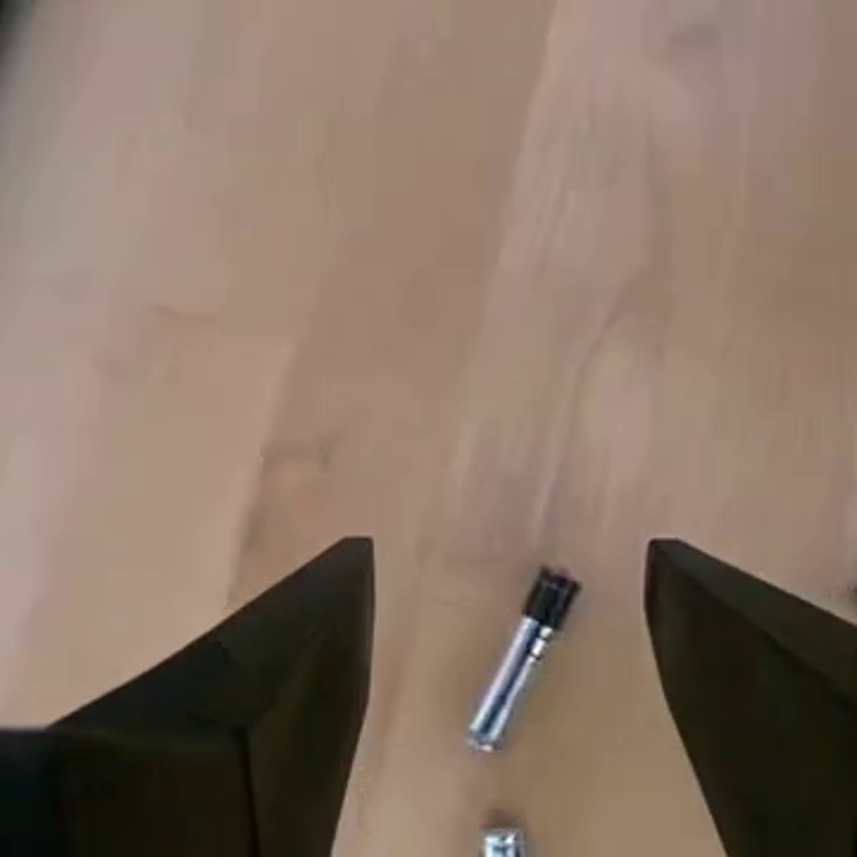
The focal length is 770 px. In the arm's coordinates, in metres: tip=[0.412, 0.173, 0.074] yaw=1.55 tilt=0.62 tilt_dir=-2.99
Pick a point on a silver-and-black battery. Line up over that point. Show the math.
Silver-and-black battery: pixel (553, 593)
Spot straight below the gripper: (537, 597)
Error right in the picture ≈ 0.004 m
Error up in the picture ≈ 0.001 m
Picture right, in the arm's axes = (cos(yaw), sin(yaw)) = (cos(1.55), sin(1.55)) = (0.021, 1.000)
Picture up, in the arm's axes = (-sin(yaw), cos(yaw)) = (-1.000, 0.021)
Move = error right × picture right + error up × picture up = 0.004 × (0.021, 1.000) + 0.001 × (-1.000, 0.021) = (-0.001, 0.004) m
New position = tip + move = (0.412, 0.173) + (-0.001, 0.004) = (0.411, 0.177) m
Length of the move = √((-0.001)² + 0.004²) = 0.004 m
Lined up before the move (within 0.02 m)? 0.004 < 0.02, so yes
